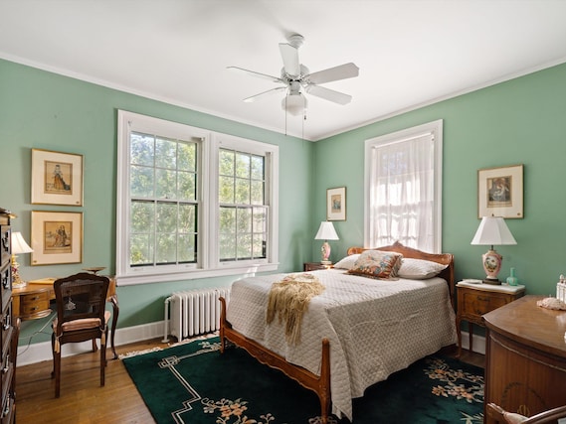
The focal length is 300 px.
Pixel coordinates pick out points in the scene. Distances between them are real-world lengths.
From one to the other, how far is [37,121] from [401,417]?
413cm

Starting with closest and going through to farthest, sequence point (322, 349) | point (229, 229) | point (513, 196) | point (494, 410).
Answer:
point (494, 410) → point (322, 349) → point (513, 196) → point (229, 229)

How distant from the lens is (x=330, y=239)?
4876 mm

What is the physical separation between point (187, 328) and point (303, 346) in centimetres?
196

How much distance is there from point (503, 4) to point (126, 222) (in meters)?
3.96

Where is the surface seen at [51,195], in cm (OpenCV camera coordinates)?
(-231, -17, 311)

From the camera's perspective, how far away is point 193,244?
4.12 meters

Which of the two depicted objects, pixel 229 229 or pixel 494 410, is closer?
pixel 494 410

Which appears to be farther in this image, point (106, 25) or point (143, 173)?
point (143, 173)

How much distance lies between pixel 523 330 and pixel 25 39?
4.22 m

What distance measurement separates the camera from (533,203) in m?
2.86

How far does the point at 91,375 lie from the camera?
2.76 m

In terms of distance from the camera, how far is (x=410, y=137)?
12.9 ft

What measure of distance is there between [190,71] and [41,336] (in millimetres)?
3032

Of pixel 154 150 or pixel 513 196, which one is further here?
pixel 154 150

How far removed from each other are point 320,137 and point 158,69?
9.54ft

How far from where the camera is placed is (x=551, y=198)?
9.02 ft

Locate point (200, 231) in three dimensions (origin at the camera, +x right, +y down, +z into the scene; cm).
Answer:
(-111, 27, 413)

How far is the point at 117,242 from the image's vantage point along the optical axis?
3.45 metres

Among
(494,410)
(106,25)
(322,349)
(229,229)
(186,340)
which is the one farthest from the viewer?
(229,229)

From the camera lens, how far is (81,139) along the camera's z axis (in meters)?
3.32

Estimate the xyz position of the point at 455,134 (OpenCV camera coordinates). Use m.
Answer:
(2.04, -0.92, 3.50)

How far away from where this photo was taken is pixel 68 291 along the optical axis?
8.03 ft
